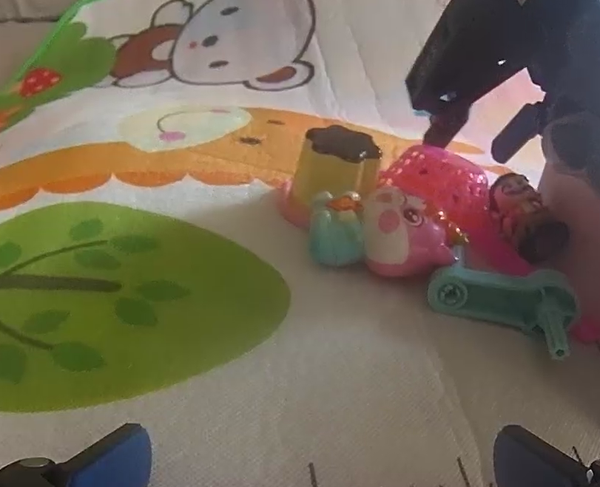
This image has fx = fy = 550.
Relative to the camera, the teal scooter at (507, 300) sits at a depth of 23.9 cm.
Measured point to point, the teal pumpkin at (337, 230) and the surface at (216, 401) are 9.9 cm apart.
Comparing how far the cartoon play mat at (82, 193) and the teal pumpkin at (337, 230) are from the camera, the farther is the cartoon play mat.
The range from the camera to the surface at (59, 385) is 17.1 cm.
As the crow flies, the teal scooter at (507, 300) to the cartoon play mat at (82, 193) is 22.3 cm.
